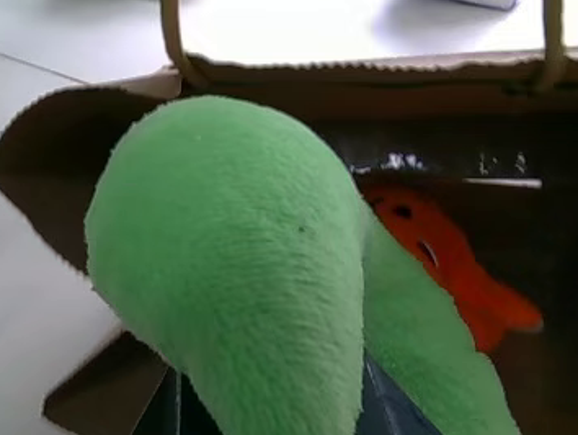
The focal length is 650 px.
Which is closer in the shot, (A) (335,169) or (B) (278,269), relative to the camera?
(B) (278,269)

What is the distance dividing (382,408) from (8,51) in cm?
50.0

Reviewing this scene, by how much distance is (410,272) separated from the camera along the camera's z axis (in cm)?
12.1

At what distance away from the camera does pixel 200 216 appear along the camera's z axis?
0.073 meters

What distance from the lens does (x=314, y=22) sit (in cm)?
48.2

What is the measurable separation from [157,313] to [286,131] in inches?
1.26

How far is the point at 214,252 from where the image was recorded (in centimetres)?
6.9

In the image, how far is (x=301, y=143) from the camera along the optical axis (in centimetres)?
8.9

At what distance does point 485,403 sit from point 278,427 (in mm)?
58

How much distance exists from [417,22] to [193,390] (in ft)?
1.427

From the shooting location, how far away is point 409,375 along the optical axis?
0.333ft

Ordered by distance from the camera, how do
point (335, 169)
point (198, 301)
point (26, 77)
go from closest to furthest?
1. point (198, 301)
2. point (335, 169)
3. point (26, 77)

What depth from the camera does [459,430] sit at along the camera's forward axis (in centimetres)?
9.9

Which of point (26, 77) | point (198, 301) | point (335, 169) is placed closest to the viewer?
point (198, 301)

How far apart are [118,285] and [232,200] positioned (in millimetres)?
18

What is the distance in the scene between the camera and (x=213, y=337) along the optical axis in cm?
6.5

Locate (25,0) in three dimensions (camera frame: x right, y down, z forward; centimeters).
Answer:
(-23.2, -19.1, 56.1)

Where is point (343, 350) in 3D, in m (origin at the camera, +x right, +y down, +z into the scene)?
(0.006, 0.014, 0.066)

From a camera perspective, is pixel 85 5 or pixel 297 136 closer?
pixel 297 136

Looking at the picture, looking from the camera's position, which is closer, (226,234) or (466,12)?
(226,234)

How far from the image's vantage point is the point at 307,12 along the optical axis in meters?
0.494

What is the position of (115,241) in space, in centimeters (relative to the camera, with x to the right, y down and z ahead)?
(-2.2, 0.3, 7.9)

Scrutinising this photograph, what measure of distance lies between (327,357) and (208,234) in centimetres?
1.9
